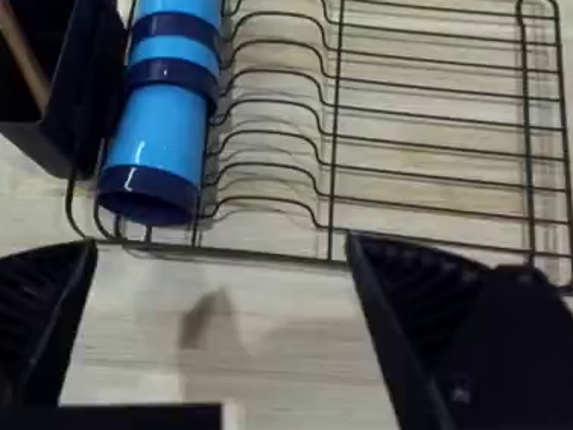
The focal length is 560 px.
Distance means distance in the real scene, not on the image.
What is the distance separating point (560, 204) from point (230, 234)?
276mm

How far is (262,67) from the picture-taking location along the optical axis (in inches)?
20.00

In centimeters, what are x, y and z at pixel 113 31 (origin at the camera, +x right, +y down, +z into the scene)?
(-14.0, -15.0, 43.3)

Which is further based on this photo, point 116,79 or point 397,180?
point 397,180

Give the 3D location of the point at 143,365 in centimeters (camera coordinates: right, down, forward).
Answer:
(-11.3, 11.9, 43.1)

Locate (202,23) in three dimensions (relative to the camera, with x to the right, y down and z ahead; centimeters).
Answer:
(-6.4, -14.8, 41.9)

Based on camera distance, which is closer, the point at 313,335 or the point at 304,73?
the point at 313,335

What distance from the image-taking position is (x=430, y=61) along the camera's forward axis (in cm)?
52.4

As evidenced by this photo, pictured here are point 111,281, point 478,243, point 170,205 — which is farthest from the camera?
point 478,243

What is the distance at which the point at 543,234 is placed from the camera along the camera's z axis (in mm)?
487

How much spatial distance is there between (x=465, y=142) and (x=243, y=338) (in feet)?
0.839

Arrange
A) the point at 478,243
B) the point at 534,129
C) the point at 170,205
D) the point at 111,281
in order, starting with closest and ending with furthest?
1. the point at 170,205
2. the point at 111,281
3. the point at 478,243
4. the point at 534,129

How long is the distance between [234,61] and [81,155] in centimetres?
17.9

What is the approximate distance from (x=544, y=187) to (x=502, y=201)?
38 mm

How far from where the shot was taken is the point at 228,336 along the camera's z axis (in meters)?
0.444

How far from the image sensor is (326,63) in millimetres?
515

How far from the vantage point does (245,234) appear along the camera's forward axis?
467 mm

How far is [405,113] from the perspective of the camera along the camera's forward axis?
1.668ft

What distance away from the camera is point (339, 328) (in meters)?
0.455

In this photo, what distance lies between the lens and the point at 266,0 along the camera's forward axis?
1.727 feet

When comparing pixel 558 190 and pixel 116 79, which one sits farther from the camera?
pixel 558 190

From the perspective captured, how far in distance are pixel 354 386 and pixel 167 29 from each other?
12.15 inches

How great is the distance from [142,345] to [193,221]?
11.1 cm
